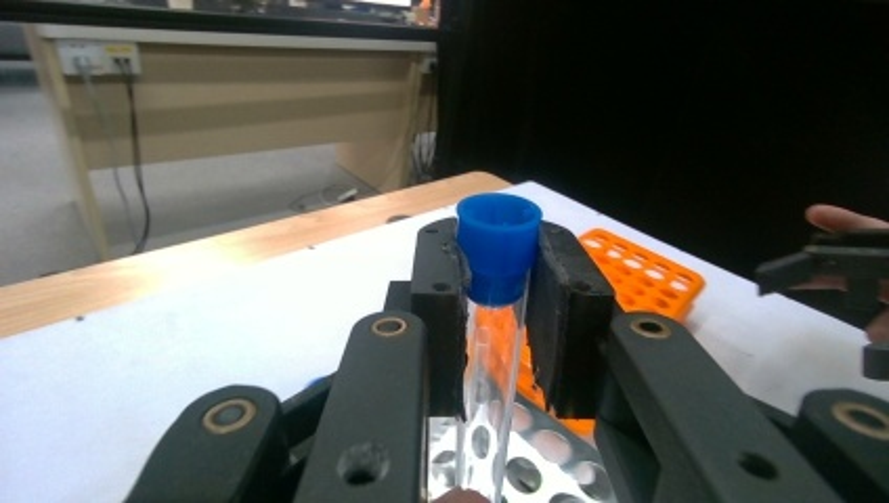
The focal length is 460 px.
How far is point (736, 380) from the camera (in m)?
0.395
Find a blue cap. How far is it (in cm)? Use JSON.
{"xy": [502, 214], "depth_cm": 11.0}
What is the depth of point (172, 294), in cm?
38.5
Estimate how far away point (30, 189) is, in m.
1.829
